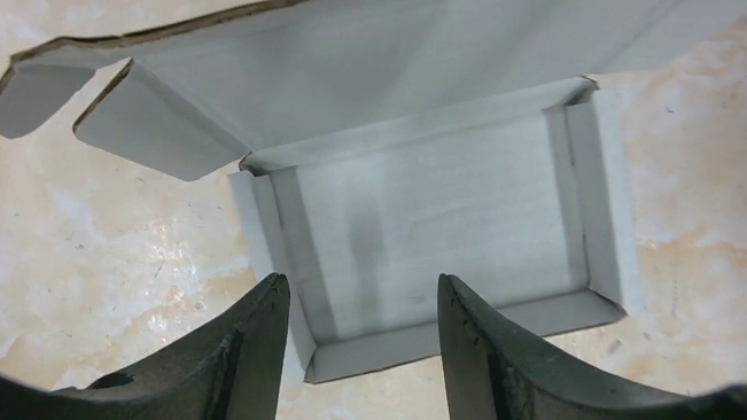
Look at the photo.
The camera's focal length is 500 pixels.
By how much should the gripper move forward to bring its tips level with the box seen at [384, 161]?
6.2 cm
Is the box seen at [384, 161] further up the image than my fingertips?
yes
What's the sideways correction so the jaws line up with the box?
0.9 cm to the right
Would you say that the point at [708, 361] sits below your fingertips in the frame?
yes
